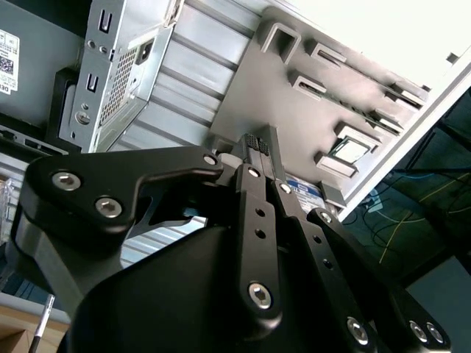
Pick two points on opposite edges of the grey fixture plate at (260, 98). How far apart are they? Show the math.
True size ≈ 22.0 cm
Edge pixels: (238, 67), (390, 145)
Size in the image = √((390 − 238)² + (145 − 67)²) = 171 px
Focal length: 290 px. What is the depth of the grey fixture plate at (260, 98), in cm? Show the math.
Depth = focal length × true size / size in the image = 290 × 22.0 / 171 = 37.3 cm
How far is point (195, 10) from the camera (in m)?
0.31
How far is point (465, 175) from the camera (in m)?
1.36
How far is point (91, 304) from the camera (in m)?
0.05
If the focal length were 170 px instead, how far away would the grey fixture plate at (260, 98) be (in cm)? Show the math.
Depth = focal length × true size / size in the image = 170 × 22.0 / 171 = 21.9 cm
